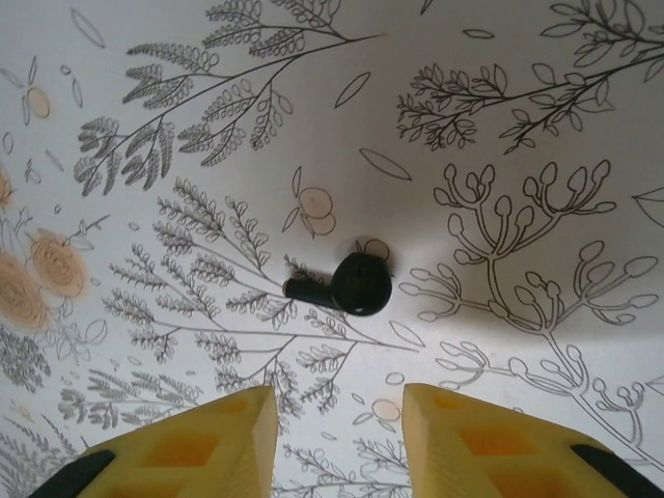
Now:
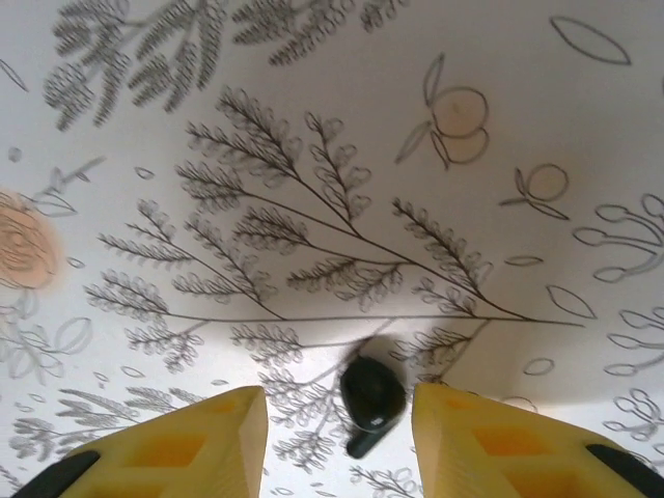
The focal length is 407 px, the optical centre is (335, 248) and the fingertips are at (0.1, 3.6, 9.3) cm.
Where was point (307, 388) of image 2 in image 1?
[247, 381]
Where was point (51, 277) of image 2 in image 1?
[81, 290]
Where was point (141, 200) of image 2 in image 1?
[133, 244]
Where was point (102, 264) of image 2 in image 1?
[111, 284]
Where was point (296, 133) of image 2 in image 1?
[221, 208]
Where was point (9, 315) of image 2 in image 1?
[56, 314]
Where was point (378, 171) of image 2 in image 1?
[272, 236]
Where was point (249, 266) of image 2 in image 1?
[201, 292]
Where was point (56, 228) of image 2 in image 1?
[83, 258]
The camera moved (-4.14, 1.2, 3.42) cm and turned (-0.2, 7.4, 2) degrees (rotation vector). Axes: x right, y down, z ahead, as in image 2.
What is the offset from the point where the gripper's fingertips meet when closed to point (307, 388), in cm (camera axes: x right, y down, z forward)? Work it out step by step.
Match in image 1: (247, 381)
Lens distortion: small
With the camera's turn undone = (247, 381) rotated by (0.2, -7.4, -2) degrees = (195, 388)
Shift in x = 195 − 307 = -112 px
Pixels from centre = 195 − 335 = -140 px
Depth = (focal length × move right − pixels from centre × move ahead) ÷ shift = (407 × (-4.14) − (-140) × 3.42) ÷ (-112) = (-1684.98 − (-478.8)) ÷ (-112) = -1206.18 ÷ (-112) = 10.8 cm
Right of the camera = (x − centre x) × depth ÷ focal length = (307 − 335) × 10.8 ÷ 407 = -0.7 cm
Down from the camera = (y − centre y) × depth ÷ focal length = (388 − 248) × 10.8 ÷ 407 = 3.7 cm
Offset = (right, down, depth) − fingertips = (-0.7, 3.7, 10.8) − (0.1, 3.6, 9.3) = (-0.8, 0.1, 1.5) cm
Between the fingers? maybe
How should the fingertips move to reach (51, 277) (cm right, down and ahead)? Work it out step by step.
Match in image 1: (81, 290)
Lens distortion: small
With the camera's turn undone = (81, 290) rotated by (0.2, -7.4, -2) degrees = (3, 303)
Shift in x = 3 − 51 = -48 px
Pixels from centre = 3 − 335 = -332 px
Depth = (focal length × move right − pixels from centre × move ahead) ÷ shift = (407 × (-4.14) − (-332) × 3.42) ÷ (-48) = (-1684.98 − (-1135.44)) ÷ (-48) = -549.54 ÷ (-48) = 11.4 cm
Right of the camera = (x − centre x) × depth ÷ focal length = (51 − 335) × 11.4 ÷ 407 = -8.0 cm
Down from the camera = (y − centre y) × depth ÷ focal length = (277 − 248) × 11.4 ÷ 407 = 0.8 cm
Offset = (right, down, depth) − fingertips = (-8.0, 0.8, 11.4) − (0.1, 3.6, 9.3) = (-8.1, -2.8, 2.1) cm
Between the fingers? no
